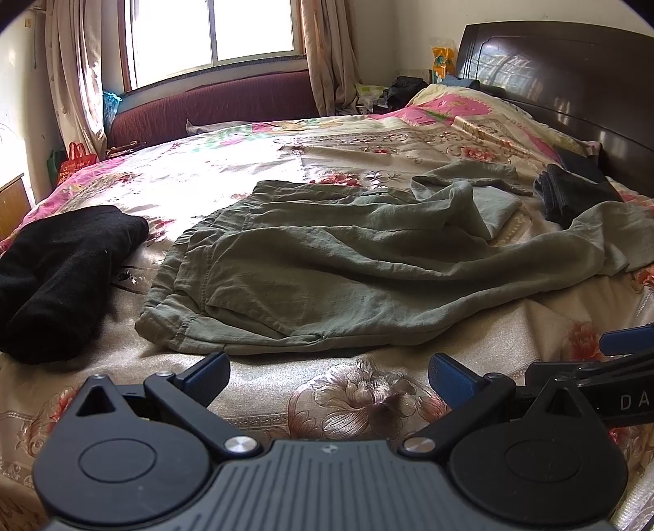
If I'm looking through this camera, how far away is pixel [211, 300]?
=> 236 millimetres
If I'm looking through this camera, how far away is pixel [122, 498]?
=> 34 millimetres
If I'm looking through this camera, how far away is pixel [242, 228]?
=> 338 millimetres
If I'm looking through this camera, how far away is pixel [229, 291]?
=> 231 millimetres
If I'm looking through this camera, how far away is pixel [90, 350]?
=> 211 millimetres
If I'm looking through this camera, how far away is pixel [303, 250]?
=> 253 millimetres
